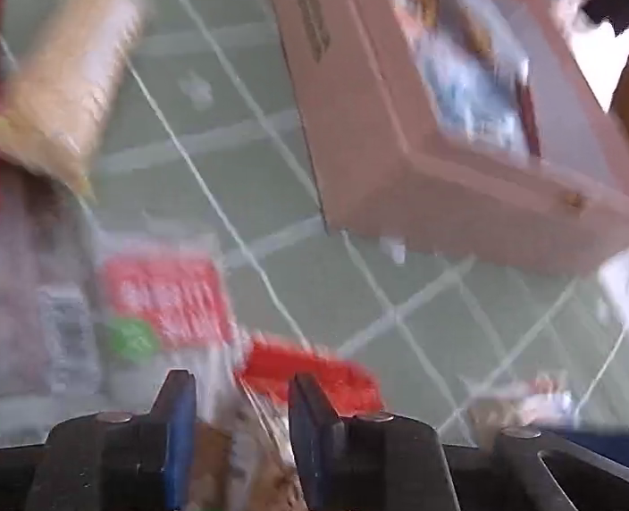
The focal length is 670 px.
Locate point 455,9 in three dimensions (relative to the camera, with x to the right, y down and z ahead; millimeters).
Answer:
(90, -151, 392)

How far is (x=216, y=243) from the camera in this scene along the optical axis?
0.765 feet

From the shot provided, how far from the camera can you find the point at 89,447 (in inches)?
3.48

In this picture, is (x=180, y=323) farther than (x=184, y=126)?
No

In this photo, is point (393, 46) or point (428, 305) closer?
point (393, 46)

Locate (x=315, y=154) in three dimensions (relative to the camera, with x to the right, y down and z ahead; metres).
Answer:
(0.001, -0.043, 0.282)

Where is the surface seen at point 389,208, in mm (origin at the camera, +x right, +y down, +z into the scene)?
(30, -18, 265)

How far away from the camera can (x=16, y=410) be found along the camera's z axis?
0.162 meters

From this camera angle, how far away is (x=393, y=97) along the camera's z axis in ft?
0.812

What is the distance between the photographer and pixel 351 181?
260 mm

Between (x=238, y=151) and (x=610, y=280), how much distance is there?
0.283 metres

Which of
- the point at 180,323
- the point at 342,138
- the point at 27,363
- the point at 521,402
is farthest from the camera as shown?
the point at 521,402

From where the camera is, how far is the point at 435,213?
0.276 m

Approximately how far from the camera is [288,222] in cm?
25.9

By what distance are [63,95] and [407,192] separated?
0.132 metres

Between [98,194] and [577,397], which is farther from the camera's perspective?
[577,397]

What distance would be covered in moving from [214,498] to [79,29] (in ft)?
0.512

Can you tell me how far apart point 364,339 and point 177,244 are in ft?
0.265

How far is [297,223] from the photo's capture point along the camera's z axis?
0.857ft

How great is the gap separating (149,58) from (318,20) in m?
0.082

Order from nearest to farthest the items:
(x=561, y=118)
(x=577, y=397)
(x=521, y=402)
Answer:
(x=521, y=402) < (x=577, y=397) < (x=561, y=118)

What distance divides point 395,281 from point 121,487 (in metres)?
0.202

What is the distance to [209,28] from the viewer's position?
29.0 cm
